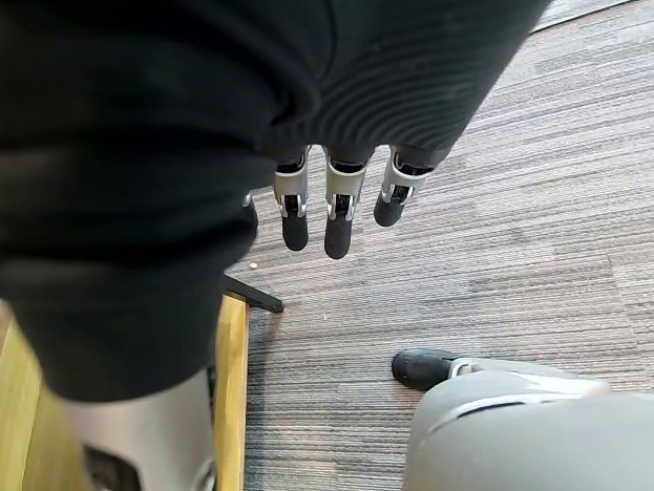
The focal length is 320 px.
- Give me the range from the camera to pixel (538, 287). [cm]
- 49.3 centimeters
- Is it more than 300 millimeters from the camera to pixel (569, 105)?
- yes
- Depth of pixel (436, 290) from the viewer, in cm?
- 54.1 centimeters
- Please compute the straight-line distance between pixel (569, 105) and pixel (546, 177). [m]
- 0.146 meters
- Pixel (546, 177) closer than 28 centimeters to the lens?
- no
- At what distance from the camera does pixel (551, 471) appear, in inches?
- 3.3 inches
